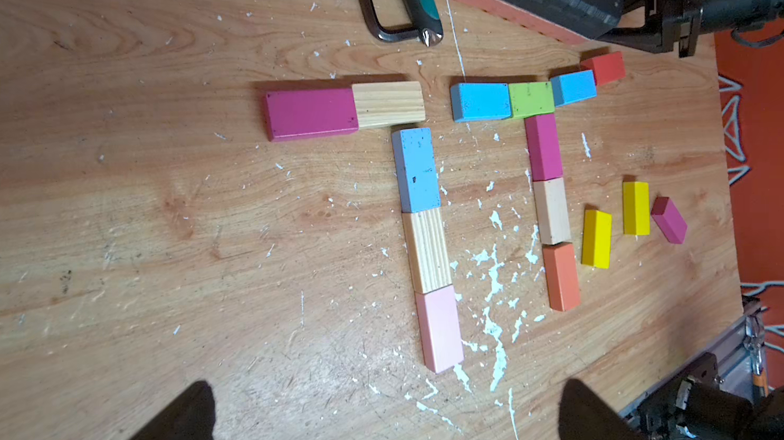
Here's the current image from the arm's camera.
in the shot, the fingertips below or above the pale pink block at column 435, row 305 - below
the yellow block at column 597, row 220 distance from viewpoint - 38.2 cm
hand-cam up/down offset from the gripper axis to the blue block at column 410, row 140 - up by 0.2 cm
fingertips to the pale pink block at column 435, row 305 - 19.2 cm
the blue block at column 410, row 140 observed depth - 27.2 cm
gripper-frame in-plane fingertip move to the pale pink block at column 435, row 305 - right by 3.9 cm and down by 11.0 cm
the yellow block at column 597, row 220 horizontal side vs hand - right
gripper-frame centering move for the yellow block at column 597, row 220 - right by 22.8 cm and down by 10.5 cm
